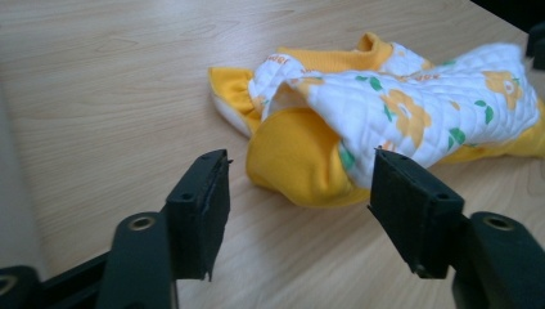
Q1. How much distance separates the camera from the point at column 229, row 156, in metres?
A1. 0.183 m

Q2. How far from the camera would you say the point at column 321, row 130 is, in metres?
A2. 0.116 m

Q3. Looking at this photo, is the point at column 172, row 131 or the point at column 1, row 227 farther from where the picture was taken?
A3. the point at column 172, row 131

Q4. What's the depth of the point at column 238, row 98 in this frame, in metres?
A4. 0.201 m

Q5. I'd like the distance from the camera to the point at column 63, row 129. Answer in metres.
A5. 0.173 m

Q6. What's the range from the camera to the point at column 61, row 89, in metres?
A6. 0.190 m

